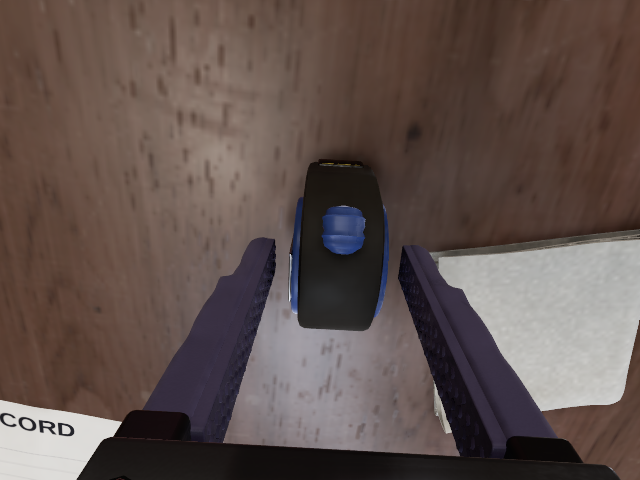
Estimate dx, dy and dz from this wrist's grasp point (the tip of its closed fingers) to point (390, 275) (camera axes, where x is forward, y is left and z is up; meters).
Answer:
(0.044, -0.033, -0.012)

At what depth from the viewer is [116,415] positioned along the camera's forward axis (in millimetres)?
259

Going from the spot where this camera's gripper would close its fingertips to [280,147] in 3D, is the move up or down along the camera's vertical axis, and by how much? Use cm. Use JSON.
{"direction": "up", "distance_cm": 5.5}

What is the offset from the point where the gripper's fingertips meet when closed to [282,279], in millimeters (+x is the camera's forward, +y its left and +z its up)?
(47, 30, -15)

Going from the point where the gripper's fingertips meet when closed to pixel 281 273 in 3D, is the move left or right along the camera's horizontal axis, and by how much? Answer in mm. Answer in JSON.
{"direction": "left", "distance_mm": 30}

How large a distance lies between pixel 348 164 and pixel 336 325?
0.075 metres

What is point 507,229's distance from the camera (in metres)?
0.200

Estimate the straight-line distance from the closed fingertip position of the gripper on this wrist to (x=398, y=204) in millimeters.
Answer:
51

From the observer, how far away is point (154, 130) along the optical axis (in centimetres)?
18.4

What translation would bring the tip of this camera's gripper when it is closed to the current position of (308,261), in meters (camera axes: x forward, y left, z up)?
(-0.032, 0.012, 0.000)

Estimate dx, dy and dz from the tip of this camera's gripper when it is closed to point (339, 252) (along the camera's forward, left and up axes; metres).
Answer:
(-0.035, 0.001, 0.004)

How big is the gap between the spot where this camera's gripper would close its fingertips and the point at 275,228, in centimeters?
5.0

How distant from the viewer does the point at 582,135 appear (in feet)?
0.591

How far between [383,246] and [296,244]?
3.3 centimetres

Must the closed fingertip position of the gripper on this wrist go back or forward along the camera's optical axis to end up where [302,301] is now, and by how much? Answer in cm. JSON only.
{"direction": "back", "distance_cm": 2.4}

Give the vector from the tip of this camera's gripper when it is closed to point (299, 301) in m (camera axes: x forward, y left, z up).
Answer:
(-0.023, 0.016, -0.016)

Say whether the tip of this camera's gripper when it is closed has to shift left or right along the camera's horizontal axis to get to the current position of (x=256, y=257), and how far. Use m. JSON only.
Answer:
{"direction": "left", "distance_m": 0.033}

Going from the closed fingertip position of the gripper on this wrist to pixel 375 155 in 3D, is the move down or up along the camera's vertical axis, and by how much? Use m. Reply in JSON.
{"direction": "up", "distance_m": 0.051}

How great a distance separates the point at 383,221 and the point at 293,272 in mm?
40

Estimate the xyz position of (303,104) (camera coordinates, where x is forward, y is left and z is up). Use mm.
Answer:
(177, 8, 65)
